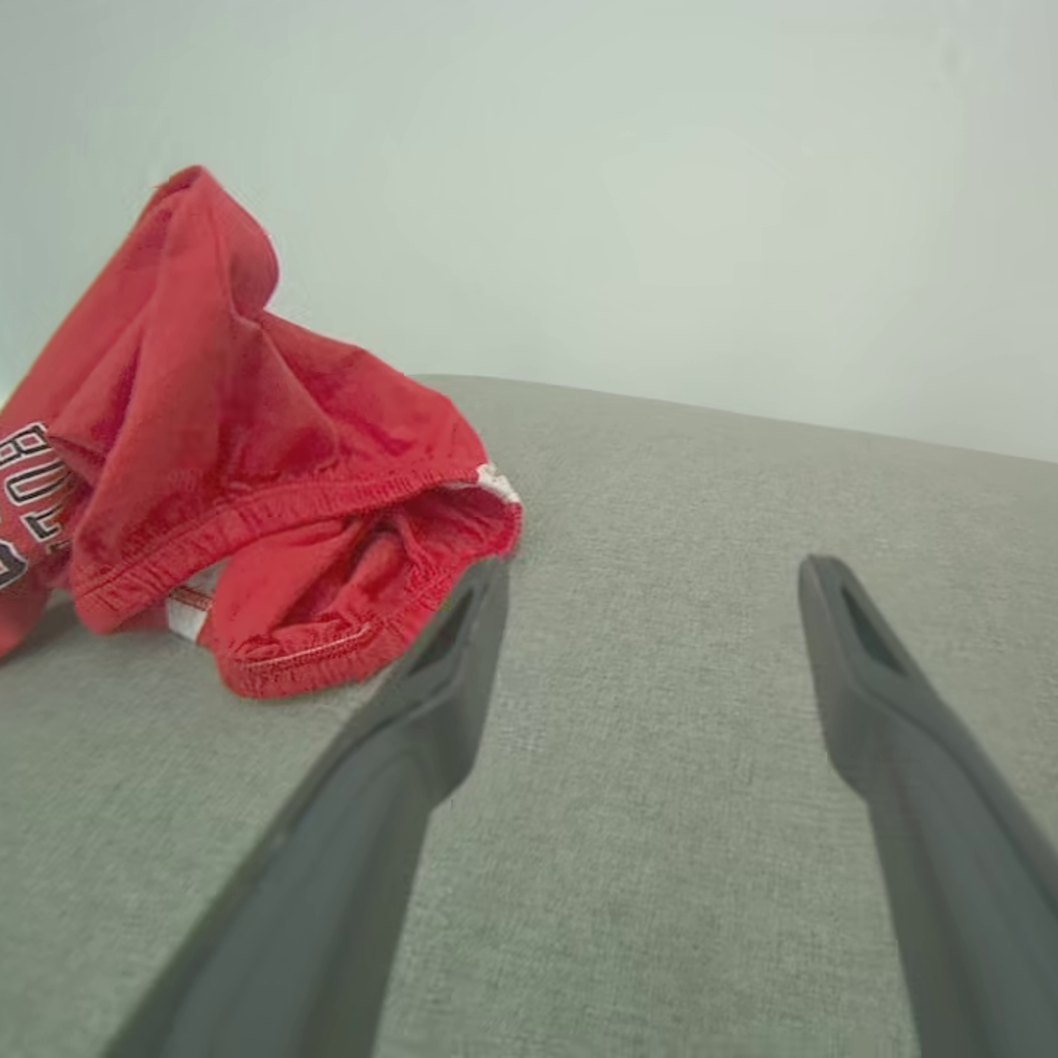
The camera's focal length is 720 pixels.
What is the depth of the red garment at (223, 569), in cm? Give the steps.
Physical size ≈ 14.5 cm
Endpoints: (23, 381), (341, 681)
Size in pixels = √((341 − 23)² + (681 − 381)²) = 437 px
Depth = focal length × physical size / size in pixels = 720 × 14.5 / 437 = 23.9 cm
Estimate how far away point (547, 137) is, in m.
0.598
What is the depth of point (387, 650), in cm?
25.9
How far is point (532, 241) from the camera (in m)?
0.642
